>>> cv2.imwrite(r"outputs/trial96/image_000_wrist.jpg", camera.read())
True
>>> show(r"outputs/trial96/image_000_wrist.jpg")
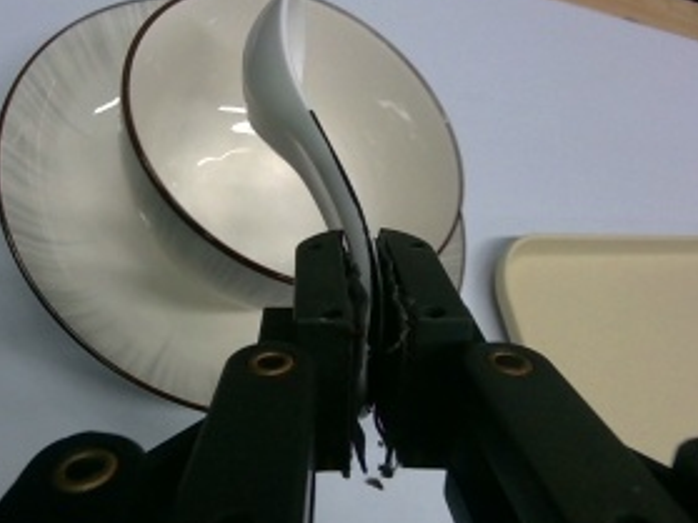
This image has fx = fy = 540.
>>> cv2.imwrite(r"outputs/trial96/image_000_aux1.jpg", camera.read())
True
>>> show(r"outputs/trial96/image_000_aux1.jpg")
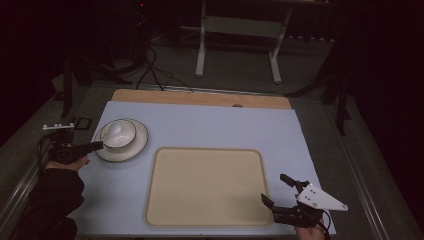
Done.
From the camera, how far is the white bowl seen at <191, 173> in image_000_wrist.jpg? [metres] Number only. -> 0.208
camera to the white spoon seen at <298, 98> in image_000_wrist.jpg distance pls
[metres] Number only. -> 0.111
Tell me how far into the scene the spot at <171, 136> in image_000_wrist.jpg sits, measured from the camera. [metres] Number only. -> 0.191
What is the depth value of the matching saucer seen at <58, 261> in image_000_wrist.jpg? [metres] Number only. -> 0.170
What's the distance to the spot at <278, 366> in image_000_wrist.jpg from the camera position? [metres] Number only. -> 0.074
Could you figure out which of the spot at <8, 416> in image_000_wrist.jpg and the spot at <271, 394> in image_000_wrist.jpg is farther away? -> spot at <8, 416> in image_000_wrist.jpg
